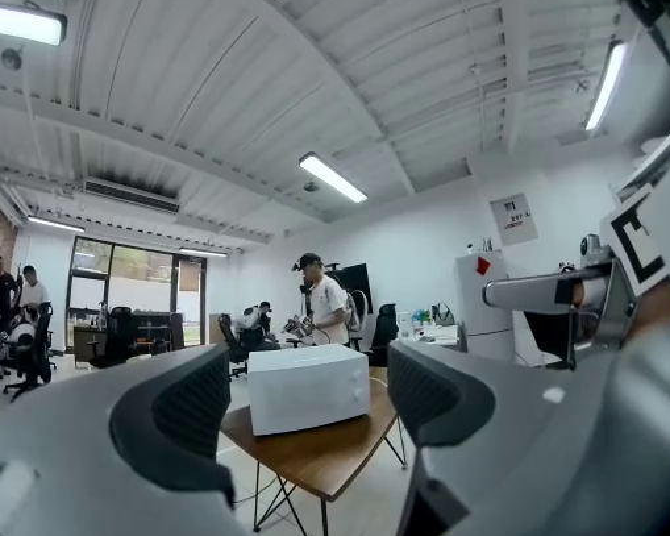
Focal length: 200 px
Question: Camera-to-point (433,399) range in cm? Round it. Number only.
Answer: 6

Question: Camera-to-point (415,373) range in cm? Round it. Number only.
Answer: 7

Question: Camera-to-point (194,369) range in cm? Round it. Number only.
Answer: 6

